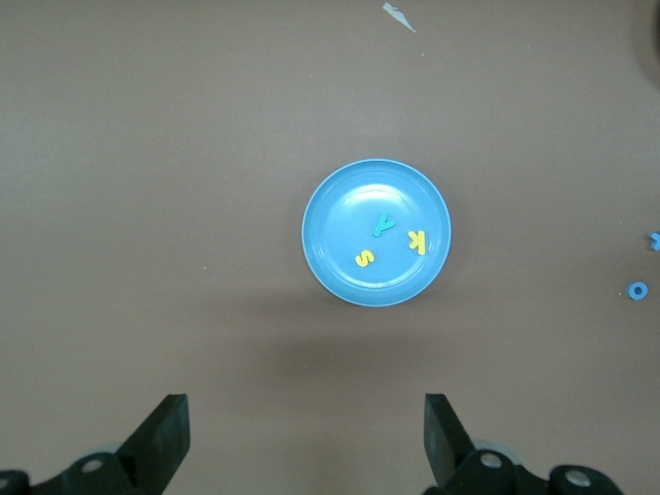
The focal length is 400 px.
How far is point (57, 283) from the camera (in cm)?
57.8
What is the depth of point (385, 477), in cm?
59.7
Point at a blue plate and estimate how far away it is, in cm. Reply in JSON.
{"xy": [376, 224], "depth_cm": 54.6}
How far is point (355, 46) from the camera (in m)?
0.528
